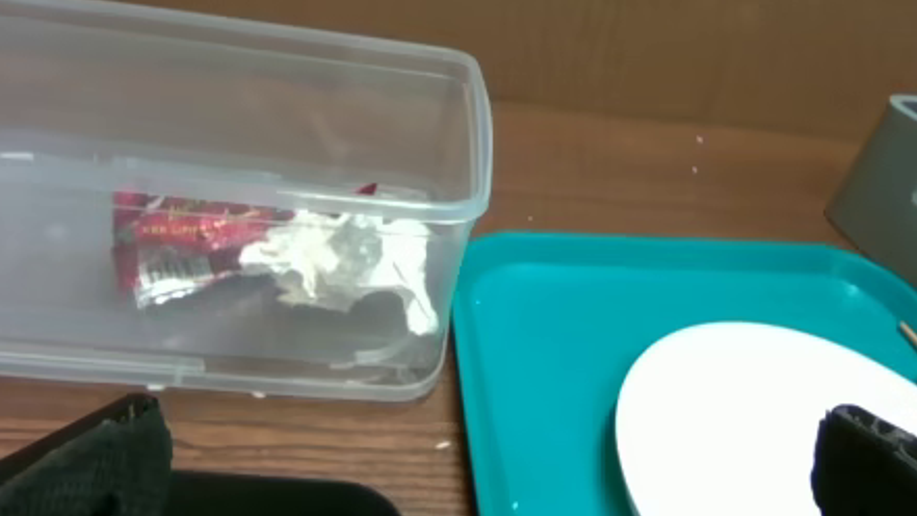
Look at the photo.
How far is the white dish at column 735, row 385 from my fingertips?
27.4 centimeters
How far is the teal tray at column 568, row 298 from my fingertips?
29.7 centimeters
